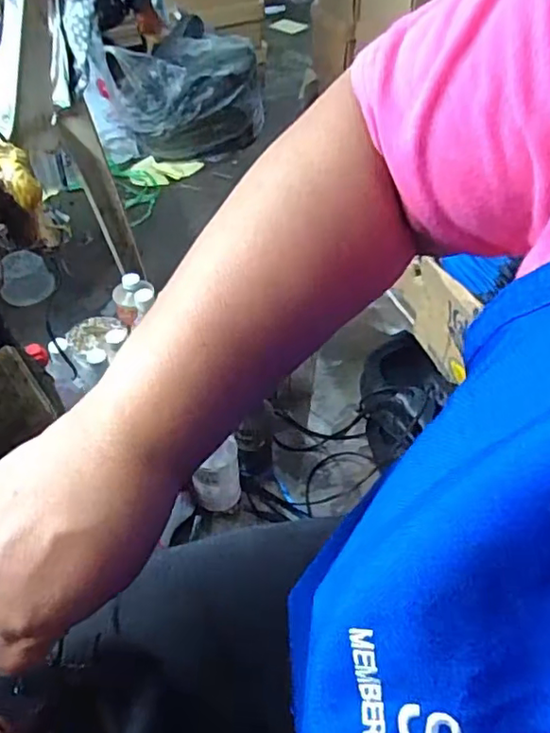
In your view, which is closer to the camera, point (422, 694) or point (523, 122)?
point (422, 694)

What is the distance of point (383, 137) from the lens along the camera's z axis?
261mm

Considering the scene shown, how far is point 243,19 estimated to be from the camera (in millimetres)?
1740

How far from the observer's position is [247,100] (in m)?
1.57

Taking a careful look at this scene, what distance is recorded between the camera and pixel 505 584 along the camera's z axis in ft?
0.52

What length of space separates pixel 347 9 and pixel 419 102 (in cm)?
100.0

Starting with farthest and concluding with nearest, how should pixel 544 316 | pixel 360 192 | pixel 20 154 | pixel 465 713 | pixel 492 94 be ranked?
pixel 20 154, pixel 360 192, pixel 492 94, pixel 544 316, pixel 465 713

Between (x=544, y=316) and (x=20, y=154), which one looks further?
(x=20, y=154)

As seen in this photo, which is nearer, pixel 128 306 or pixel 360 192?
pixel 360 192

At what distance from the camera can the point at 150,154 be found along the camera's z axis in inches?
59.92

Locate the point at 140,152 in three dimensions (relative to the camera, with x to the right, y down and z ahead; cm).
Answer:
(-37.4, -56.2, 154.0)

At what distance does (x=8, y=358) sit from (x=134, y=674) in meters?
0.41

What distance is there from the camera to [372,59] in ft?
0.88

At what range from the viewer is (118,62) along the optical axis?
1410mm

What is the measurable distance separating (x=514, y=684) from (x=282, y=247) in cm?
17.5

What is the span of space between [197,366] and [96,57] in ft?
4.65

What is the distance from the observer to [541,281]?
207mm

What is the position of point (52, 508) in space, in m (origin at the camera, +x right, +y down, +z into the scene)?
(-0.090, 0.057, 0.216)

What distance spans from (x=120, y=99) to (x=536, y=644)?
60.73 inches

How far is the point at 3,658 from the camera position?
0.21 metres

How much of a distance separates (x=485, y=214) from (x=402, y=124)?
0.164 ft

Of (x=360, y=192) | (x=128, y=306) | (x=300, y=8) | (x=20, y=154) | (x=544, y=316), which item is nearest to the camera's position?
(x=544, y=316)

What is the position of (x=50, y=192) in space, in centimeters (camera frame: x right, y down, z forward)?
(-58.4, -43.9, 143.5)
